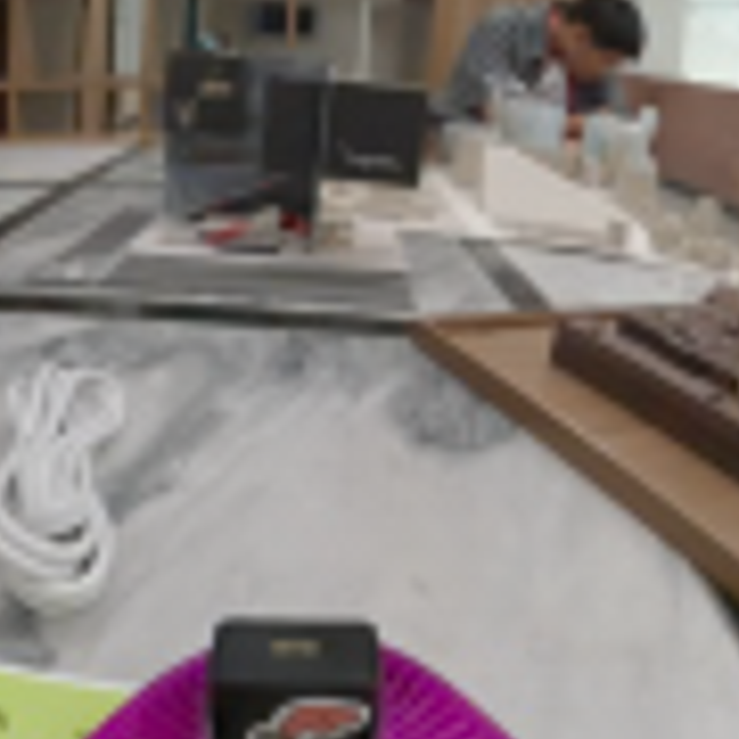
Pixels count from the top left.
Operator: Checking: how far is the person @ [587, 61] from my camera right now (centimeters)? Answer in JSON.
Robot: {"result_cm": 187.8}
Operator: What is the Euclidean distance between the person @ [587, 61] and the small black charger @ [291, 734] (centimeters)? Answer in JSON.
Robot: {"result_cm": 210.3}
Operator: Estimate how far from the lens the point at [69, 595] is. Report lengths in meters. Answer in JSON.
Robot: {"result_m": 0.243}
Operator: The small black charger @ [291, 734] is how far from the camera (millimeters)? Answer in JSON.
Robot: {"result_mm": 124}
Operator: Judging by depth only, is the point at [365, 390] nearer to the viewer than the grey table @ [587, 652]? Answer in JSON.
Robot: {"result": false}
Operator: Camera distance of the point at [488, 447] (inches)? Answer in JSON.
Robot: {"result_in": 16.6}
